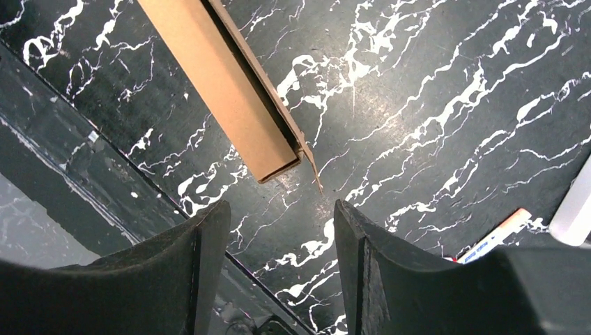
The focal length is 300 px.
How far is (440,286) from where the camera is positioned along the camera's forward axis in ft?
0.153

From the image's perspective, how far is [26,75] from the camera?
1.023 feet

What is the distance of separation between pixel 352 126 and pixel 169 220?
23.1 centimetres

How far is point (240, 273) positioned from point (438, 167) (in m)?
0.254

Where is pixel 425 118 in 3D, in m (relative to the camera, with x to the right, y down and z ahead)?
(0.131, -0.053, 0.305)

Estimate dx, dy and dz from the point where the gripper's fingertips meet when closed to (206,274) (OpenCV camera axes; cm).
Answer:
(-2.4, 1.9, -4.3)

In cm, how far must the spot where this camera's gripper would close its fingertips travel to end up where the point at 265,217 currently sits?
19.6

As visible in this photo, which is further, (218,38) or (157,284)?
(218,38)

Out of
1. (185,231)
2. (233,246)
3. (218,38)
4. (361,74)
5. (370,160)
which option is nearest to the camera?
(185,231)

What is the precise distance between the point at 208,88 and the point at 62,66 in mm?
236

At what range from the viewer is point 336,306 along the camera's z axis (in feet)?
1.201

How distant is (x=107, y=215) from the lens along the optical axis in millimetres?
345

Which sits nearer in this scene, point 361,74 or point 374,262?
point 374,262

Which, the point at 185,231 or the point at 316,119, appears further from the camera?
the point at 316,119

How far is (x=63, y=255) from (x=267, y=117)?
350mm

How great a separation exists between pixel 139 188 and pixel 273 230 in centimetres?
15.9

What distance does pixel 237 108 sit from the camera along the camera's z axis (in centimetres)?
17.8

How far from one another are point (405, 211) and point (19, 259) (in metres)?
0.464

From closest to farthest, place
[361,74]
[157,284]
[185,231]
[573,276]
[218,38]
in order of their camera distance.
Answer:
[573,276] → [157,284] → [185,231] → [218,38] → [361,74]

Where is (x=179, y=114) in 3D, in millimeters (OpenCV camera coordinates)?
(-122, -58, 314)

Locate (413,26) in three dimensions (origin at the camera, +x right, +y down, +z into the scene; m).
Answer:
(0.111, -0.136, 0.284)

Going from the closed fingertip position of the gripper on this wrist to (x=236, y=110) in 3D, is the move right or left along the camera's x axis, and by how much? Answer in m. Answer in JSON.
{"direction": "left", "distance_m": 0.027}

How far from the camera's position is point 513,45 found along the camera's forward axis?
0.284 metres

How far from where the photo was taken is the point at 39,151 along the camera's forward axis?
1.084 ft

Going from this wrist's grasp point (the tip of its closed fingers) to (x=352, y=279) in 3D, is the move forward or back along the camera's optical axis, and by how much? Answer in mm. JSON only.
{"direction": "back", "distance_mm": 49}

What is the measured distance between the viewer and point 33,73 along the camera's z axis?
312 mm

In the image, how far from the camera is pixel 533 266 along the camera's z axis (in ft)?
0.107
